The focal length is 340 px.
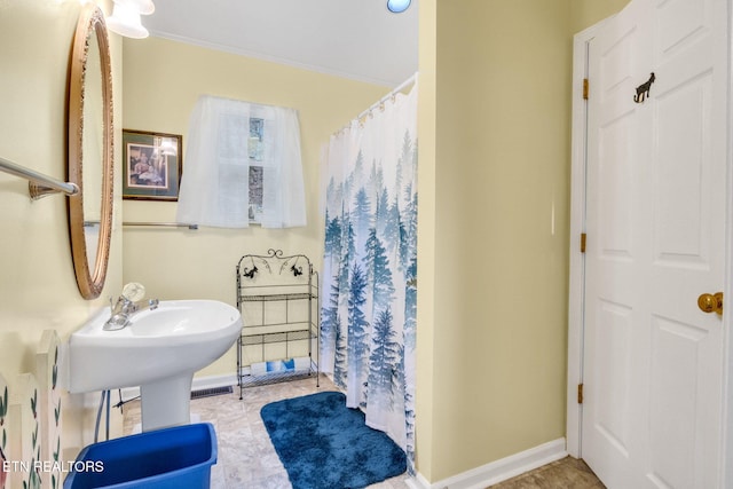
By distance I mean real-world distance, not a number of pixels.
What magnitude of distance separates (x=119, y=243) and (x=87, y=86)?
1112 mm

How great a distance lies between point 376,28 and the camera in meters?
2.36

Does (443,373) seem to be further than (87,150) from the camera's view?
Yes

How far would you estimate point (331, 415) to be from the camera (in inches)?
84.6

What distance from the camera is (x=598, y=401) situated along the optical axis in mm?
1642

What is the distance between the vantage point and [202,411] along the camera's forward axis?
87.1 inches

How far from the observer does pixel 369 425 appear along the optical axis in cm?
199

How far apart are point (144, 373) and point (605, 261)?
1938mm

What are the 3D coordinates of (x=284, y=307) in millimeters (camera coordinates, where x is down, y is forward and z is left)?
(515, 2799, 670)

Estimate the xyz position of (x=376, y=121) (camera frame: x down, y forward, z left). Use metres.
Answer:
(-0.73, 2.03, -0.06)

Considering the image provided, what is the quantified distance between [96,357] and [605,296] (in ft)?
6.67

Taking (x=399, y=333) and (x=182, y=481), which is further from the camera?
(x=399, y=333)

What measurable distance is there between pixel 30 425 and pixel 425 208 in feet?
4.46

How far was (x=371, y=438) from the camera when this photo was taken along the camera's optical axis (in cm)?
191

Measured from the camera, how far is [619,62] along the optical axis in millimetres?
1524

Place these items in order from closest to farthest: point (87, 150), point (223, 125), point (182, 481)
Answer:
point (182, 481) < point (87, 150) < point (223, 125)

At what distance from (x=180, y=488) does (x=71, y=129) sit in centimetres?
110

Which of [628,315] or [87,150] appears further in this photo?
[628,315]

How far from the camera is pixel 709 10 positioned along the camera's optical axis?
114cm

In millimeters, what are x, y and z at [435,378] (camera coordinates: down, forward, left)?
(581, 1484, -301)

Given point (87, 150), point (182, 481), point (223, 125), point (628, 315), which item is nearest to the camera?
point (182, 481)

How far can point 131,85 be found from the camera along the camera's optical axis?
7.60ft

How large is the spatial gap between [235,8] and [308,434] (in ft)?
8.57
